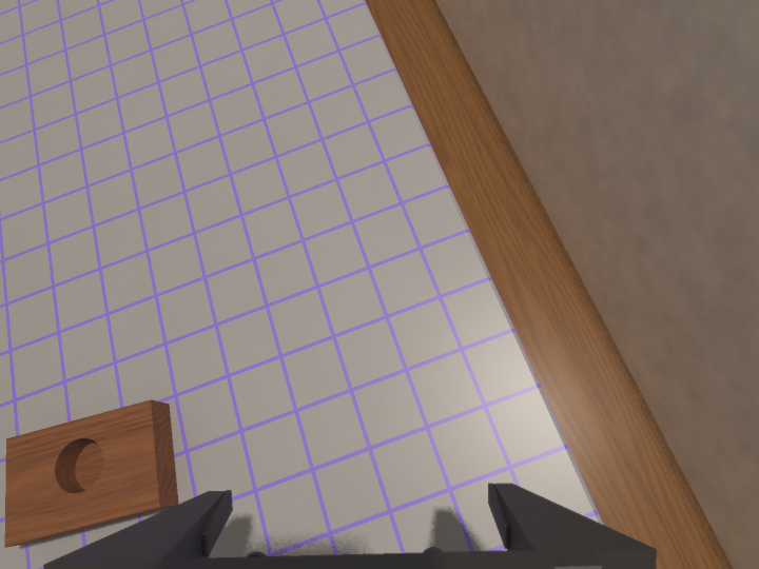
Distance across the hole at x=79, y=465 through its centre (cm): 2 cm
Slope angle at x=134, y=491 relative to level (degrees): 0°
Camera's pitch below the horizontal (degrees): 69°
